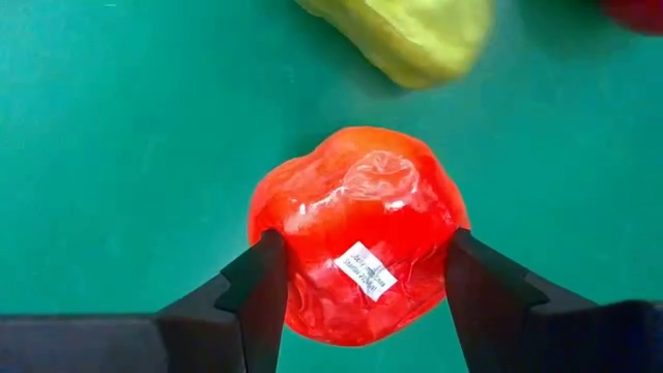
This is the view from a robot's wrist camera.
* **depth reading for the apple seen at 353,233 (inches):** 3.7
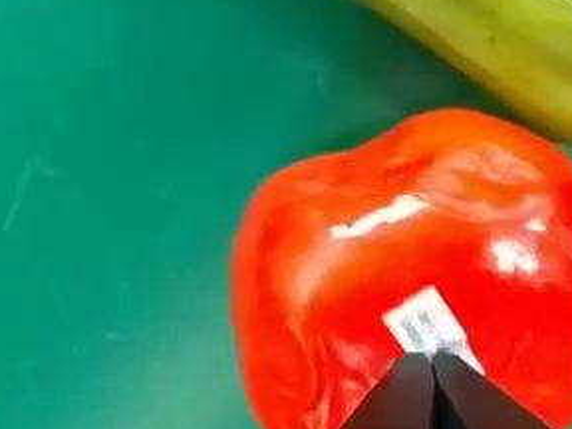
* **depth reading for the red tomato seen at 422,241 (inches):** 4.6
